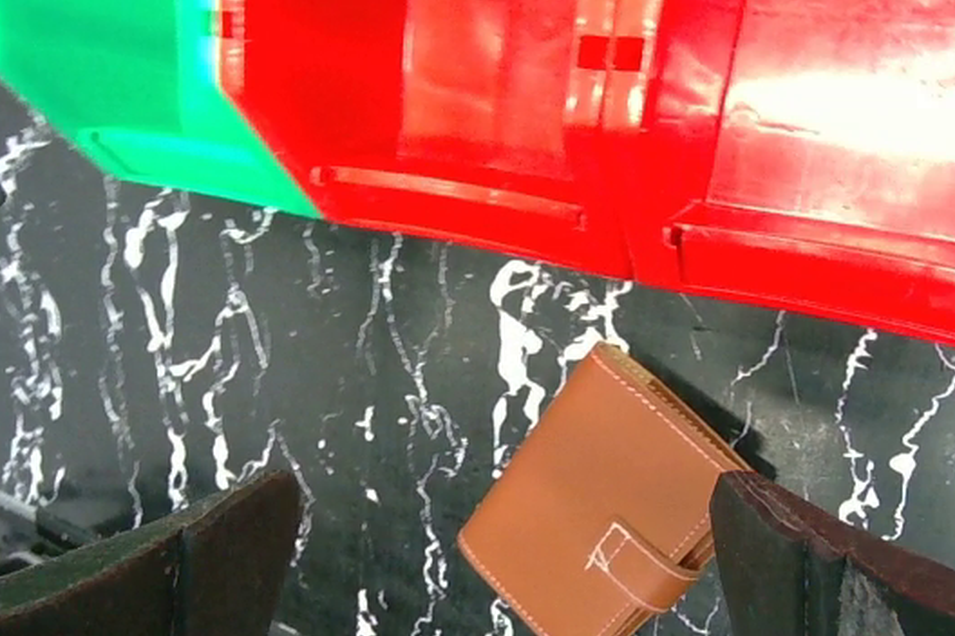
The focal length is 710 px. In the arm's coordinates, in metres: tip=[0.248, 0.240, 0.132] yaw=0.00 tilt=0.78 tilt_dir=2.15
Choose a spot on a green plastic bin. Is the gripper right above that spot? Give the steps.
Green plastic bin: at (109, 46)
Where the gripper would land: (656, 389)
Offset right in the picture ~ -0.221 m
Offset up in the picture ~ 0.121 m
Picture right, in the arm's axes = (cos(yaw), sin(yaw)) = (cos(0.00), sin(0.00)) = (1.000, 0.000)
Picture up, in the arm's axes = (-sin(yaw), cos(yaw)) = (0.000, 1.000)
Move = offset right * picture right + offset up * picture up = -0.221 * (1.000, 0.000) + 0.121 * (0.000, 1.000) = (-0.221, 0.121) m
New position = tip + move = (0.248, 0.240) + (-0.221, 0.121) = (0.027, 0.361) m
Length of the move = sqrt((-0.221)**2 + 0.121**2) = 0.252 m
Lined up (within 0.02 m)? 0.252 >= 0.02, so no
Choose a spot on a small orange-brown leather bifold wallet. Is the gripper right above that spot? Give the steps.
Small orange-brown leather bifold wallet: at (590, 537)
Where the gripper would land: (656, 389)
Offset right in the picture ~ -0.020 m
Offset up in the picture ~ -0.056 m
Picture right, in the arm's axes = (cos(yaw), sin(yaw)) = (cos(0.00), sin(0.00)) = (1.000, 0.000)
Picture up, in the arm's axes = (-sin(yaw), cos(yaw)) = (0.000, 1.000)
Move = offset right * picture right + offset up * picture up = -0.020 * (1.000, 0.000) + (-0.056) * (0.000, 1.000) = (-0.020, -0.056) m
New position = tip + move = (0.248, 0.240) + (-0.020, -0.056) = (0.228, 0.184) m
Length of the move = sqrt((-0.020)**2 + (-0.056)**2) = 0.059 m
Lined up (within 0.02 m)? 0.059 >= 0.02, so no
